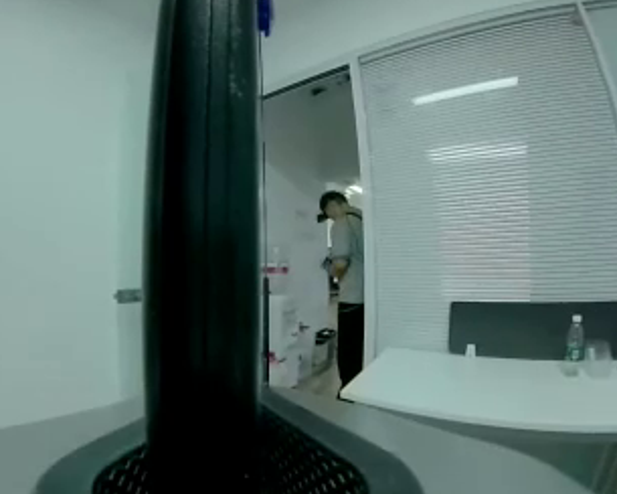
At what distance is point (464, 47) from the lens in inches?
53.39

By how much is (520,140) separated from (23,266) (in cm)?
232.1

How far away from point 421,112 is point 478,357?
1.177 meters

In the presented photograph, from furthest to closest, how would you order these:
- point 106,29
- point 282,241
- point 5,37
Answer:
point 282,241, point 106,29, point 5,37

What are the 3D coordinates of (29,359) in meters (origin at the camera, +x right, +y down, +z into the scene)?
(-1.225, 0.544, 0.990)

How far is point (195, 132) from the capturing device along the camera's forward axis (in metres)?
0.060

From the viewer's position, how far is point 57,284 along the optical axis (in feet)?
3.708

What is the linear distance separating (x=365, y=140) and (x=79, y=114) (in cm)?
152.0

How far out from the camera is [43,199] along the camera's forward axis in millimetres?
1075

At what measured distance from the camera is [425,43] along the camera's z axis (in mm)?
1440

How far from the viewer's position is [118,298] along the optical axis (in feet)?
4.521

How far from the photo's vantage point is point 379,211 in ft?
5.139

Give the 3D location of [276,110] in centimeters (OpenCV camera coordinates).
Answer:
(-25.9, -122.1, 257.9)

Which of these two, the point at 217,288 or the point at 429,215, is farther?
the point at 429,215

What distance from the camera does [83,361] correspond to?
1.214 m

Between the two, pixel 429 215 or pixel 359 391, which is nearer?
pixel 359 391

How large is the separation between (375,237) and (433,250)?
0.290m
